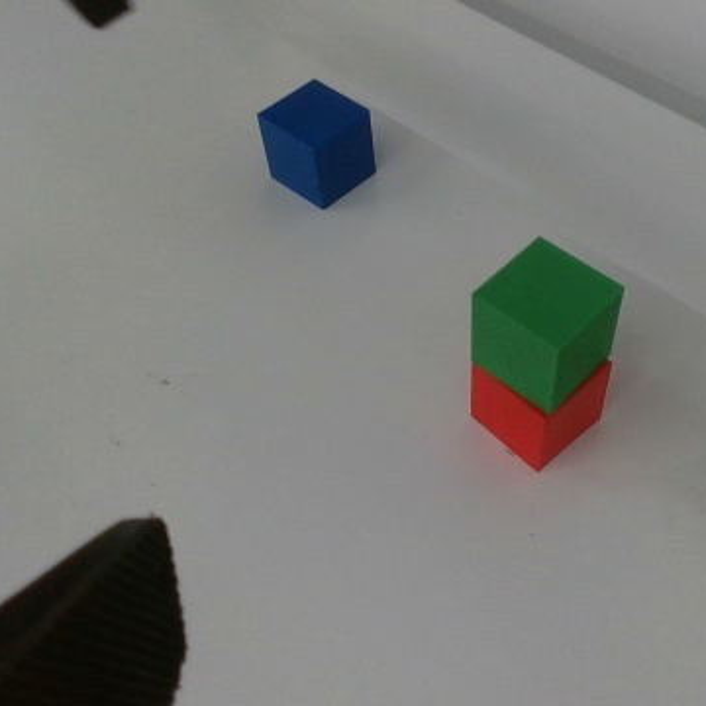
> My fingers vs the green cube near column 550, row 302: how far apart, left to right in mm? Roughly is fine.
31 mm right
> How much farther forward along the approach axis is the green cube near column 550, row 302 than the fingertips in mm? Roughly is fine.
about 270 mm
